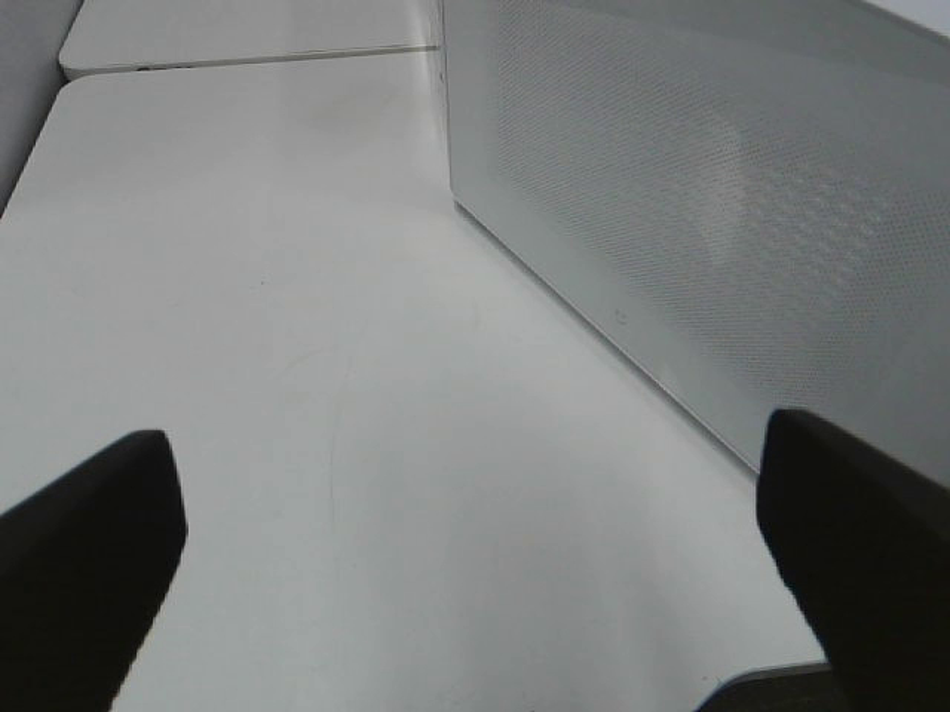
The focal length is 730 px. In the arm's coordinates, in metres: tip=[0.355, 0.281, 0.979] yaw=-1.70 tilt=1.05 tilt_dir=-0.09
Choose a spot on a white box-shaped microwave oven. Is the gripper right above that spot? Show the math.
White box-shaped microwave oven: pixel (717, 171)
Going straight down, the gripper lands: below the image
Offset right in the image ≈ 0.102 m
Offset up in the image ≈ 0.202 m
Image right, in the arm's axes = (cos(yaw), sin(yaw)) = (cos(-1.70), sin(-1.70)) = (-0.129, -0.992)
Image up, in the arm's axes = (-sin(yaw), cos(yaw)) = (0.992, -0.129)
Move = offset right × image right + offset up × image up = 0.102 × (-0.129, -0.992) + 0.202 × (0.992, -0.129) = (0.187, -0.127) m
Goal = tip + move = (0.355, 0.281) + (0.187, -0.127) = (0.542, 0.154) m
Distance to move = √(0.187² + (-0.127)²) = 0.226 m
Lined up (within 0.02 m)? 0.226 ≥ 0.02, so no
